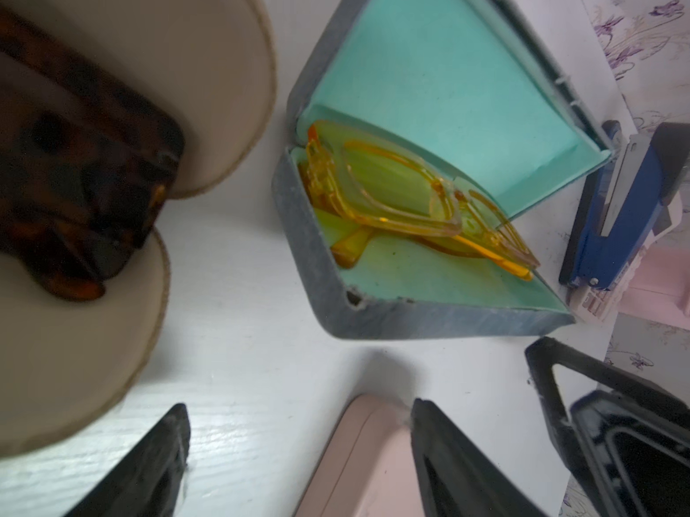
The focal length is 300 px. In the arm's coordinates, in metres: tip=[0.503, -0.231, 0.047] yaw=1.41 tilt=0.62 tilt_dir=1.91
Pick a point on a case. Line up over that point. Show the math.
Case: at (430, 68)
Going straight down, the gripper lands at: (260, 360)
Offset right in the image ≈ 0.058 m
Offset up in the image ≈ 0.108 m
Image right, in the arm's axes = (cos(yaw), sin(yaw)) = (cos(1.41), sin(1.41)) = (0.160, 0.987)
Image up, in the arm's axes = (-sin(yaw), cos(yaw)) = (-0.987, 0.160)
Move = offset right · image right + offset up · image up = 0.058 · (0.160, 0.987) + 0.108 · (-0.987, 0.160) = (-0.097, 0.075) m
Target = tip + move = (0.503, -0.231) + (-0.097, 0.075) = (0.406, -0.156) m
Length of the move = √((-0.097)² + 0.075²) = 0.123 m
Lined up to begin with (within 0.02 m)? 0.123 ≥ 0.02, so no
